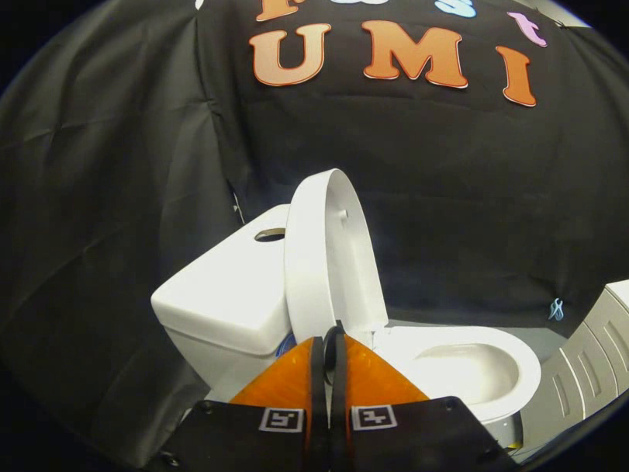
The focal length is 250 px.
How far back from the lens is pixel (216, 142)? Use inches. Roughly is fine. roughly 39 in
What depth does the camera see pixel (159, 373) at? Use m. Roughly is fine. roughly 0.80 m
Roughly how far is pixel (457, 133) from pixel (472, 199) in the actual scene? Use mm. roughly 301 mm
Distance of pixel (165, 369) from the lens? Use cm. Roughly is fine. roughly 83 cm
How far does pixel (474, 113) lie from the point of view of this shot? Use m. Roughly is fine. roughly 0.70 m
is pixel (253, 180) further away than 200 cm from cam no
